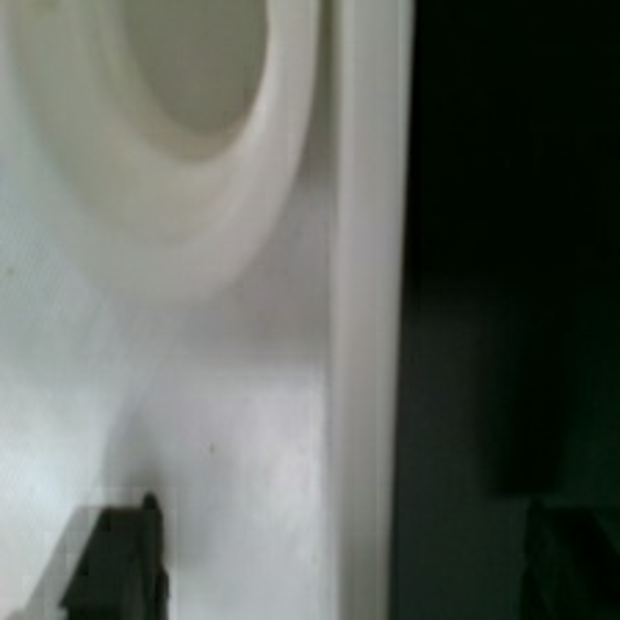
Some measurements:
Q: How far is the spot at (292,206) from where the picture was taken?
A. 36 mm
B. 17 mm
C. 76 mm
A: C. 76 mm
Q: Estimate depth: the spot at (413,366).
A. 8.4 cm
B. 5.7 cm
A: A. 8.4 cm
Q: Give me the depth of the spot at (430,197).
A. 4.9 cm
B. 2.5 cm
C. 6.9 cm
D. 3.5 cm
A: C. 6.9 cm
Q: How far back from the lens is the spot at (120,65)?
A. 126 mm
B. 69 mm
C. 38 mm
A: B. 69 mm
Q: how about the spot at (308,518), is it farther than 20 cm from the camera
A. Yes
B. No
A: B. No
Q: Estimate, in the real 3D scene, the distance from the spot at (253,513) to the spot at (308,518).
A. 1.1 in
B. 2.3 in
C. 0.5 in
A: C. 0.5 in
